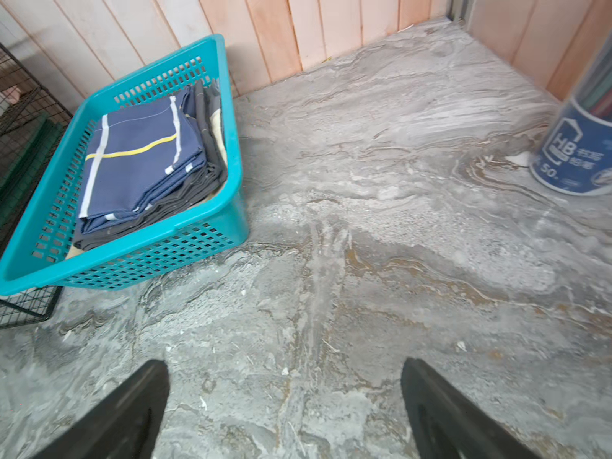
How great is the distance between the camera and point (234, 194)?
0.214 m

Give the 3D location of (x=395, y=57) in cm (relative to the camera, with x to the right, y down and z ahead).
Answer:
(14.5, -26.3, 42.8)

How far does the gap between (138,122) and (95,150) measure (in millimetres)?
65

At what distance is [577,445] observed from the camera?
0.168 meters

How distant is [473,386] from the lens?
7.59 inches

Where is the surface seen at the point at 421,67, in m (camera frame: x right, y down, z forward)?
(0.173, -0.229, 0.398)

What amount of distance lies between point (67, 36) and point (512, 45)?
2.247ft

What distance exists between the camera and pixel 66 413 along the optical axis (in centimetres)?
26.3

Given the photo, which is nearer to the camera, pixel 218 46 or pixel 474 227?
pixel 474 227

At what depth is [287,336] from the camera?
247 mm

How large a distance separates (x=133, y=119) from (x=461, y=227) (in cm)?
43.0

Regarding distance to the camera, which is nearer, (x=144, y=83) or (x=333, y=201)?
(x=333, y=201)

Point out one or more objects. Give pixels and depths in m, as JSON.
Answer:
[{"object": "basket", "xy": [132, 262], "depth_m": 0.249}, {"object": "pillowcase", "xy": [132, 158], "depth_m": 0.303}]

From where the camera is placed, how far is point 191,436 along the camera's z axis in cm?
22.3

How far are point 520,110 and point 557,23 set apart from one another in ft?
0.375

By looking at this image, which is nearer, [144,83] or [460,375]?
[460,375]

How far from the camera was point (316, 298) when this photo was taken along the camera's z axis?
25.8cm

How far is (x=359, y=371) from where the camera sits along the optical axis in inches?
8.57
